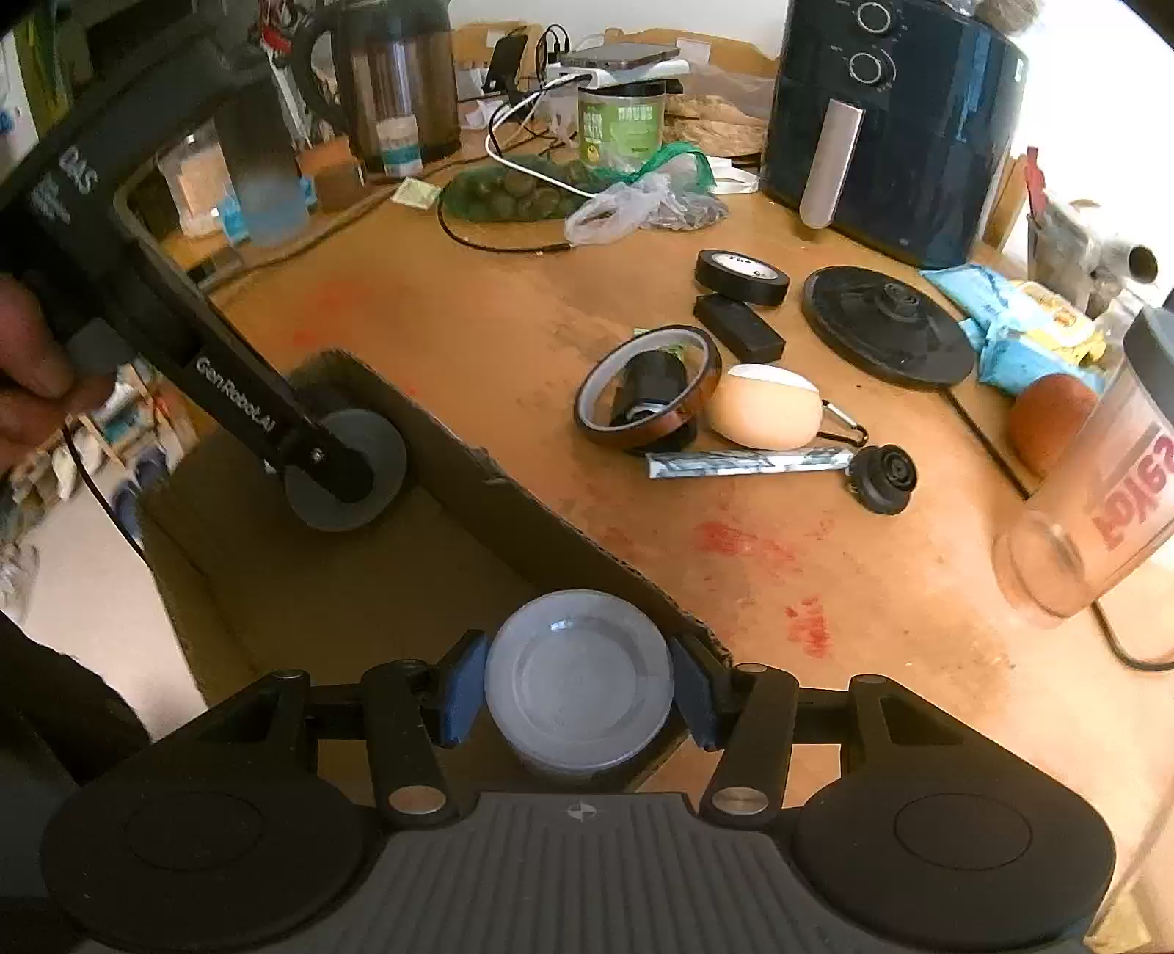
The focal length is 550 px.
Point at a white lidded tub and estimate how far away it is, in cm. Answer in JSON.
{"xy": [580, 683], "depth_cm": 12.2}
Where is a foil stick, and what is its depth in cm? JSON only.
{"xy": [749, 463], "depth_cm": 28.0}
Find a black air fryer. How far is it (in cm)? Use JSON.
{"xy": [892, 125], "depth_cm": 35.5}
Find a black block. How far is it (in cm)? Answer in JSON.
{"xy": [738, 327], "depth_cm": 35.0}
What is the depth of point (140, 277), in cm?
9.6
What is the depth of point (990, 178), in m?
0.360
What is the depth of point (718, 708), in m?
0.089
